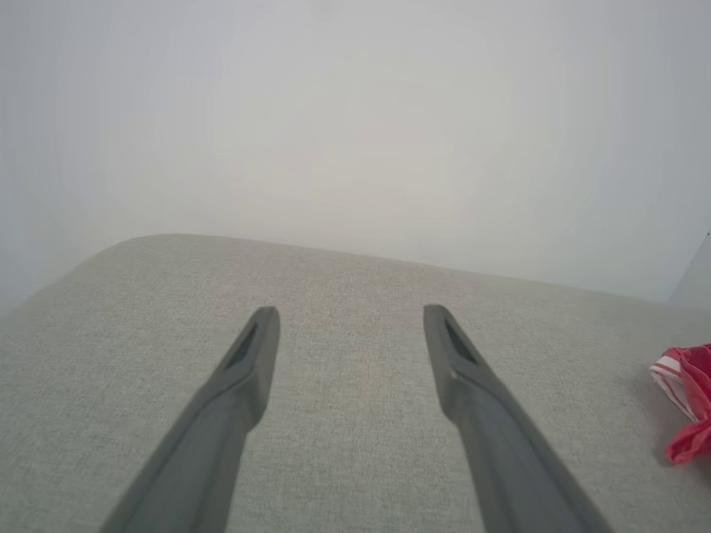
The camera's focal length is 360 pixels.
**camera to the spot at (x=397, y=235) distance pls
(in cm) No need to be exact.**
71 cm.

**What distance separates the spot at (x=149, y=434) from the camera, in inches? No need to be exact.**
About 9 in from the camera.

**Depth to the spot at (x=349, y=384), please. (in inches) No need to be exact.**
The depth is 11 in.

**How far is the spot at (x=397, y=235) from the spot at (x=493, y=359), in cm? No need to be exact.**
About 40 cm.

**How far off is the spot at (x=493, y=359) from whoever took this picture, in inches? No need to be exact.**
Roughly 13 in from the viewpoint.

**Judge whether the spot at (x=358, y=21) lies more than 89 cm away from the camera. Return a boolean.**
false

